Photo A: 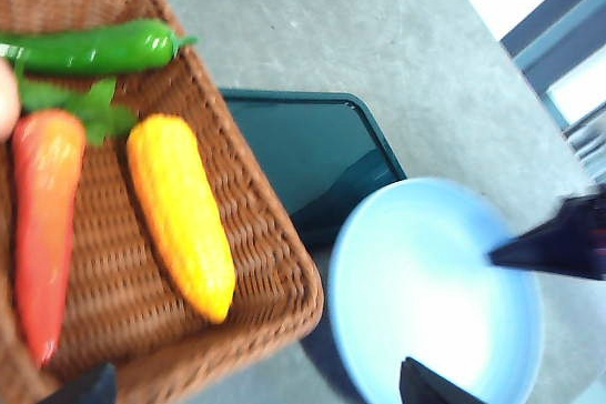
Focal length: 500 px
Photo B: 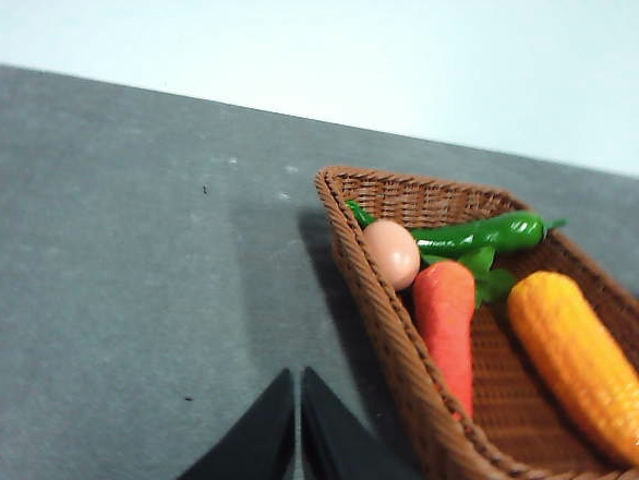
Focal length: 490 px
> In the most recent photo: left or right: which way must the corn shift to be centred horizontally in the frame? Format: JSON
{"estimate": "left"}
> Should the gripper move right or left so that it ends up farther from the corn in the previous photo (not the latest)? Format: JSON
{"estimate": "right"}
